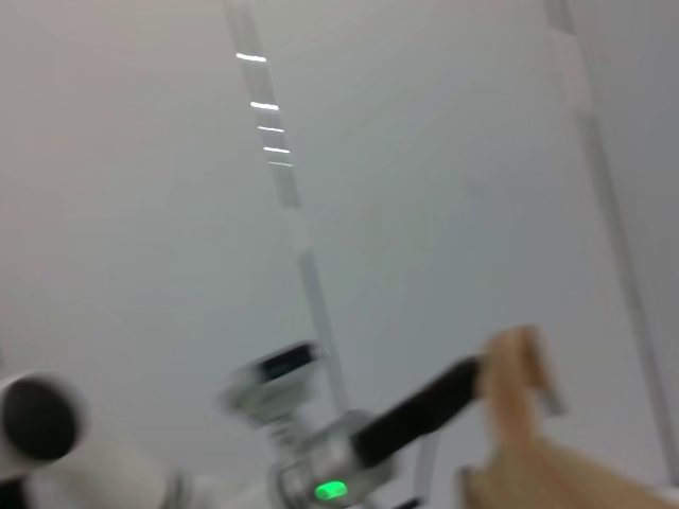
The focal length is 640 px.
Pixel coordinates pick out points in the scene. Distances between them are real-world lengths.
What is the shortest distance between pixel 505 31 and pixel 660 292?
0.369 metres

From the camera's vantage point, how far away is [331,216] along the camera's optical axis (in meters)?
0.794

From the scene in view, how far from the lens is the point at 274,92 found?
78.2 cm

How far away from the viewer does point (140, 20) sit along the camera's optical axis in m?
0.762

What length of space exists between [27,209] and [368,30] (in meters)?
0.460

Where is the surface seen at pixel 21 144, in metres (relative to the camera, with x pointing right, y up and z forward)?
(-0.379, 0.130, 0.758)

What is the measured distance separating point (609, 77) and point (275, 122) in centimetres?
40.1

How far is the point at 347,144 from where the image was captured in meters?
0.792

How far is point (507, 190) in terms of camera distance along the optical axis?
0.811 metres

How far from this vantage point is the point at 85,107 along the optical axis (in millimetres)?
762

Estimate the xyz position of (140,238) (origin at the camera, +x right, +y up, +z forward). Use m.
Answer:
(-0.247, 0.021, 0.776)

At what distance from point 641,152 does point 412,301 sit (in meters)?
0.317

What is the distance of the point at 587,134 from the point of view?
80.2 centimetres

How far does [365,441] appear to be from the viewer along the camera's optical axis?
1.441 ft

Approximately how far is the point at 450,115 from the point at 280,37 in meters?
0.228

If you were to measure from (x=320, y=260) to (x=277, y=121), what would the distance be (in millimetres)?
178

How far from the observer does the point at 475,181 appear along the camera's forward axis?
0.808 metres

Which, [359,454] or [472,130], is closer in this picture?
[359,454]

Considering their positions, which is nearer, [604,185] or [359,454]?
[359,454]

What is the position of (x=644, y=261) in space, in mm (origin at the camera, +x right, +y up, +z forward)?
(360, -7, 784)
